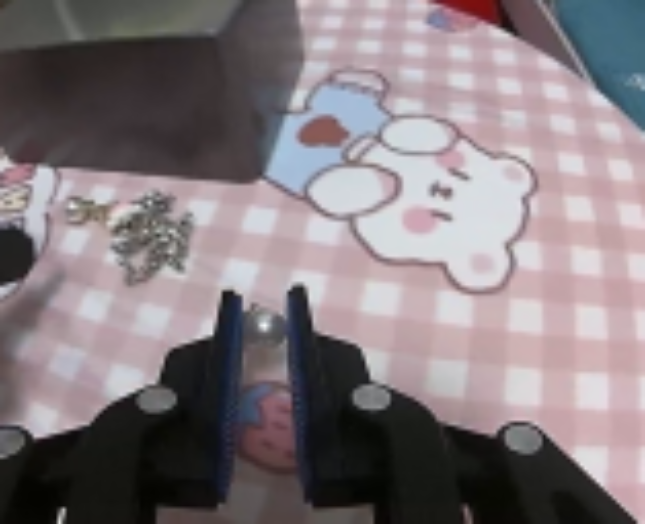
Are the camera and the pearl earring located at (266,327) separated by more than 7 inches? nope
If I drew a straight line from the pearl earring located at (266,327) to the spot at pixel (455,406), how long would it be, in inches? 2.4 inches
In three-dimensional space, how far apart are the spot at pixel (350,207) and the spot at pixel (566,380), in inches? 3.9 inches
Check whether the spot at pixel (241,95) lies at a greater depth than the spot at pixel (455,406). yep
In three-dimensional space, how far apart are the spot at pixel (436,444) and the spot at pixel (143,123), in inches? 6.1 inches
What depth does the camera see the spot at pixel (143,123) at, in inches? 6.8 inches
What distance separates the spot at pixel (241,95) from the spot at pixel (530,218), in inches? 4.6 inches
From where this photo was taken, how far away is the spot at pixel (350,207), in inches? 7.2 inches
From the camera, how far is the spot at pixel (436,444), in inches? 2.9 inches
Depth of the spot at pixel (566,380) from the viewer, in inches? 5.4 inches
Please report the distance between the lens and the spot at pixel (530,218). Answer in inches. 6.8 inches
